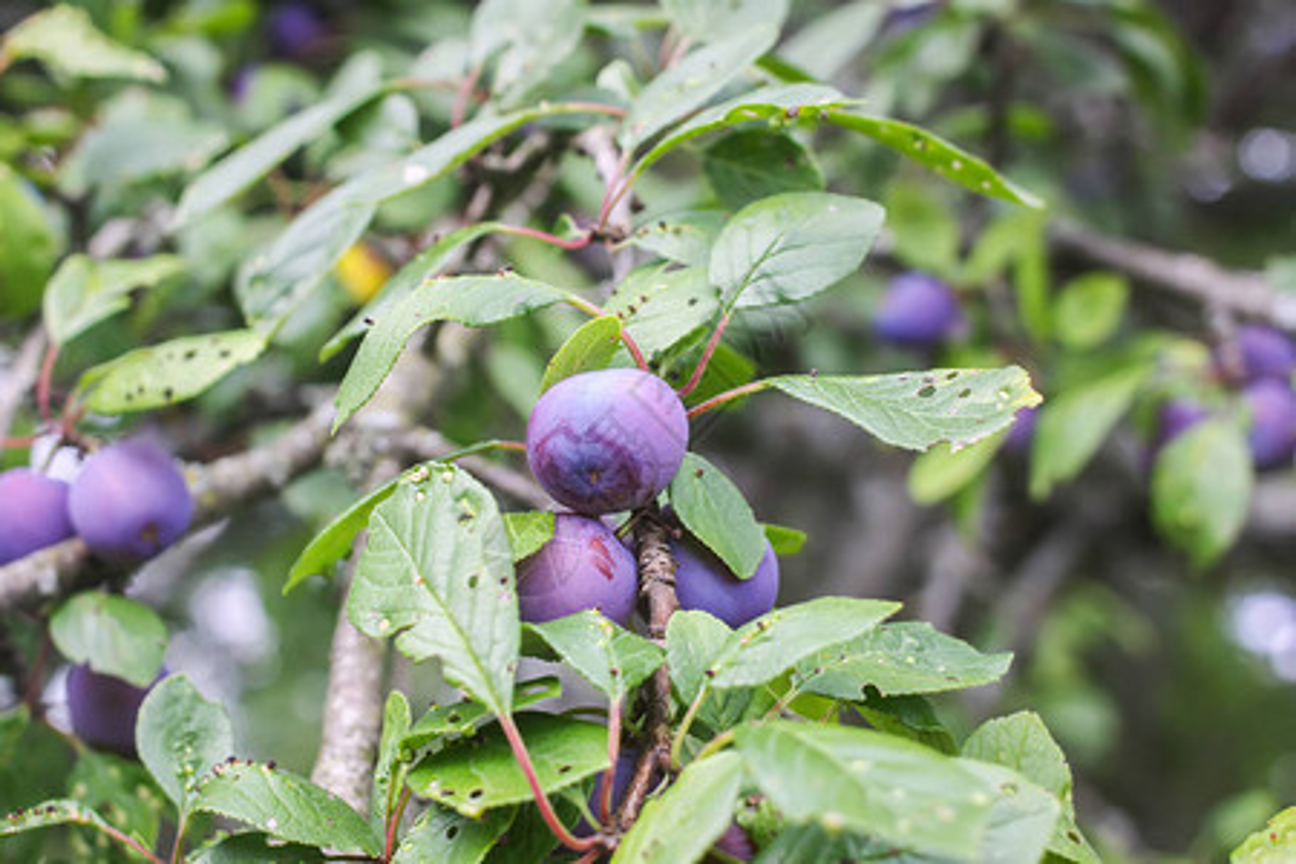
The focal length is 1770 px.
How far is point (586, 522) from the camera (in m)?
0.349
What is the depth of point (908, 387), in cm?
36.1
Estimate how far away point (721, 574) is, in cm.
35.9
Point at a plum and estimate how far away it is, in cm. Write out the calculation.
Pixel: (606, 439)
Edges: (531, 462), (686, 419)
Apparent size = sqrt((686 - 531)^2 + (462 - 419)^2) = 161 px
Physical size ≈ 3.1 cm
Depth = focal length * physical size / apparent size = 1770 * 3.1 / 161 = 34.1 cm
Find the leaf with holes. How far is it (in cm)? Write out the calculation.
Pixel: (920, 401)
Edges: (767, 384), (1035, 404)
Apparent size = sqrt((1035 - 767)^2 + (404 - 384)^2) = 269 px
Physical size ≈ 5.4 cm
Depth = focal length * physical size / apparent size = 1770 * 5.4 / 269 = 35.5 cm
